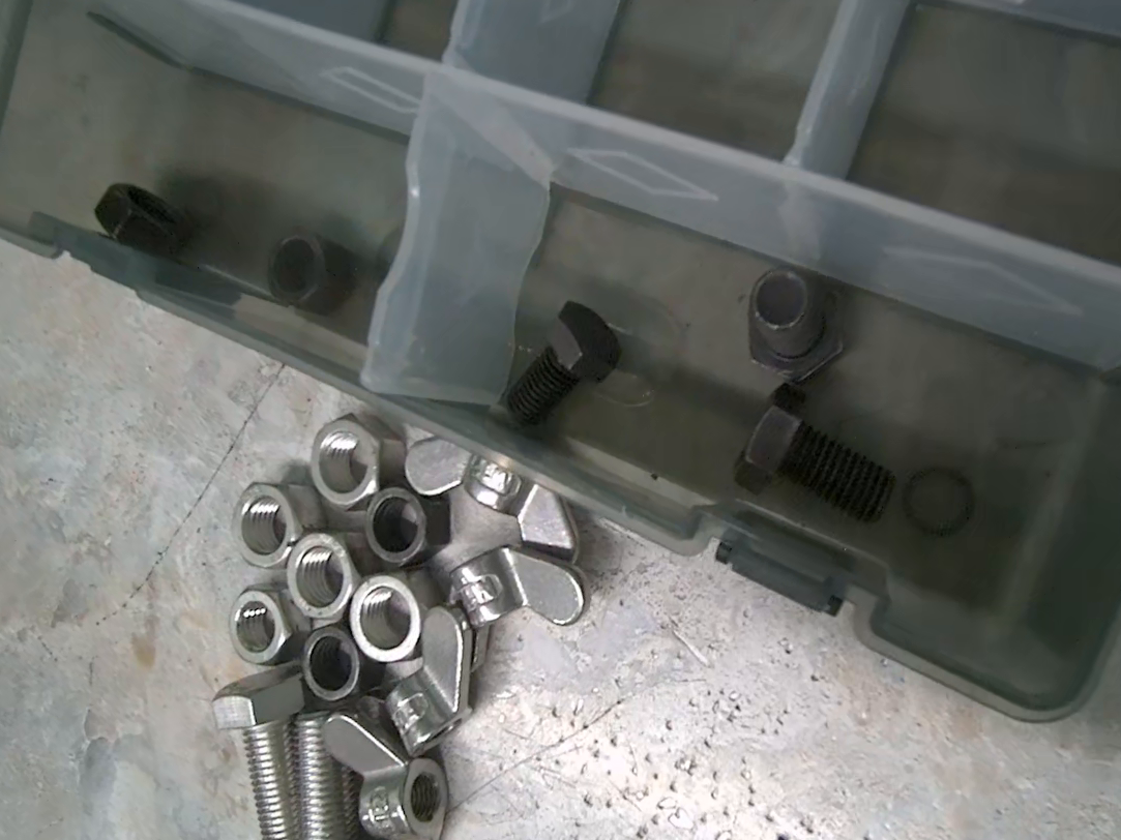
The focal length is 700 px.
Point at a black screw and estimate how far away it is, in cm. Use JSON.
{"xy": [578, 358], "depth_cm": 16.6}
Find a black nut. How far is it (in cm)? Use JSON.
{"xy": [129, 212], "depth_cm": 20.9}
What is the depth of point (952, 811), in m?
0.165
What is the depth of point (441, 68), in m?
0.137
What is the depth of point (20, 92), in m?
0.195
